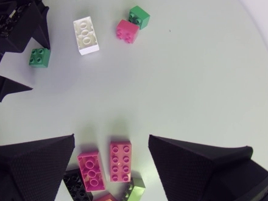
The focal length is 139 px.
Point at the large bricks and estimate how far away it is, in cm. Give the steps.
Location: (120, 161)
Edge pixels: (109, 161), (130, 161)
Size in the image = 130 - 109 = 21 px
True size ≈ 3.0 cm
Depth = focal length * true size / size in the image = 139 * 3.0 / 21 = 19.9 cm
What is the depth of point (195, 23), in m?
0.223
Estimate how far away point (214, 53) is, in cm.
21.8
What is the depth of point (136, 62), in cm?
21.9
